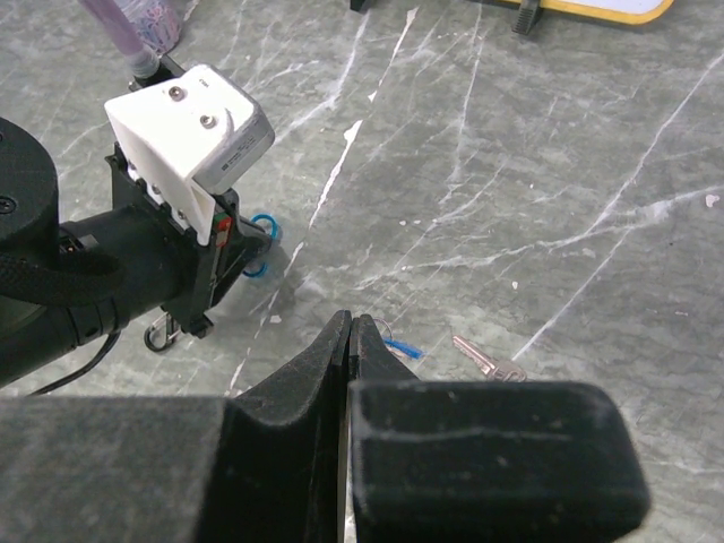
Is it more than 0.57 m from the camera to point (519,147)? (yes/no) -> No
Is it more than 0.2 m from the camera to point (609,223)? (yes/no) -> Yes
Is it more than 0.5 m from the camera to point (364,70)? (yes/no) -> No
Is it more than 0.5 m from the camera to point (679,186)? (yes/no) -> No
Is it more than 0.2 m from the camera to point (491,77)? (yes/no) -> Yes
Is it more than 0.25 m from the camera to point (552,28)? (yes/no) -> Yes
